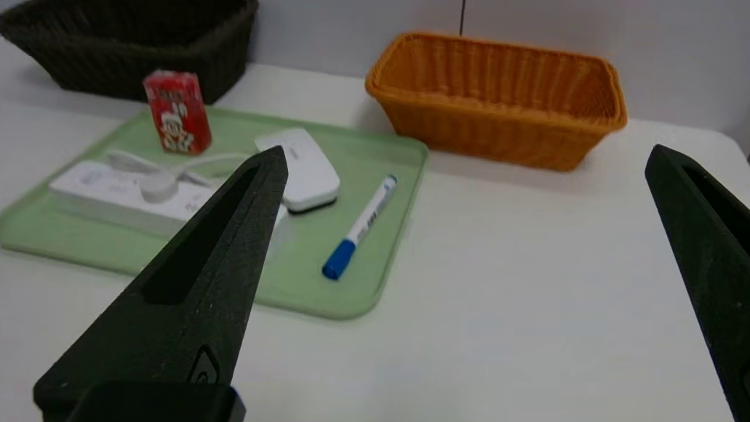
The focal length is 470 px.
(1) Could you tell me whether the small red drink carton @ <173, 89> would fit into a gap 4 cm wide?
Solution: no
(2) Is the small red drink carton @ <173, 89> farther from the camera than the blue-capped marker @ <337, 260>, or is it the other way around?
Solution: The small red drink carton, it's more distant.
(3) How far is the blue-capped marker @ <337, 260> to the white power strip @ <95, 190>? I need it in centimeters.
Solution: About 24.3 cm apart.
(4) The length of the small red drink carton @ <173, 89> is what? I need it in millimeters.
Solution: 94 mm or so.
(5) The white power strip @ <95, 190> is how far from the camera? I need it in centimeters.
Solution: Looks like 44.0 cm.
